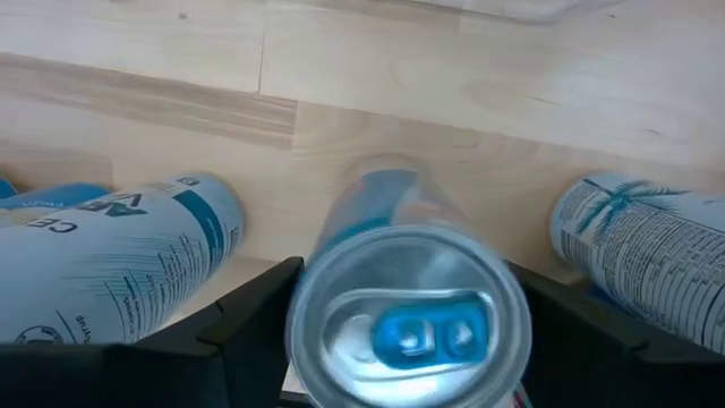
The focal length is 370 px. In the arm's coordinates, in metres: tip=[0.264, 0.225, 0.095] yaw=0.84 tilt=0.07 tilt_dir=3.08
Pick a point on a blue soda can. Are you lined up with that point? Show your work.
Blue soda can: at (409, 319)
Going straight down, the gripper lands at: (399, 269)
Offset right in the image: about 0.001 m
Offset up in the image: about 0.003 m
Image right, in the arm's axes = (cos(yaw), sin(yaw)) = (cos(0.84), sin(0.84)) = (0.667, 0.745)
Image up, in the arm's axes = (-sin(yaw), cos(yaw)) = (-0.745, 0.667)
Move = offset right * image right + offset up * image up = 0.001 * (0.667, 0.745) + 0.003 * (-0.745, 0.667) = (-0.002, 0.003) m
Target = tip + move = (0.264, 0.225) + (-0.002, 0.003) = (0.262, 0.228) m
Length of the move = sqrt((-0.002)^2 + 0.003^2) = 0.004 m
Lined up (within 0.02 m)? 0.004 < 0.02, so yes
